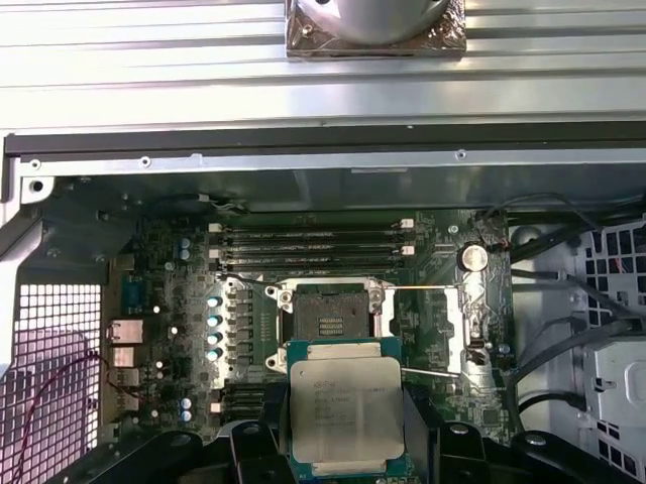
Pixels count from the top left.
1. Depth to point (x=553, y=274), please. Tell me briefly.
32.8cm or so.
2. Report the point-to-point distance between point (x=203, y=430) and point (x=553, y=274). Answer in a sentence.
It's about 30.7cm.
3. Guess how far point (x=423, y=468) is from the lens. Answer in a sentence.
That's 11.6cm.
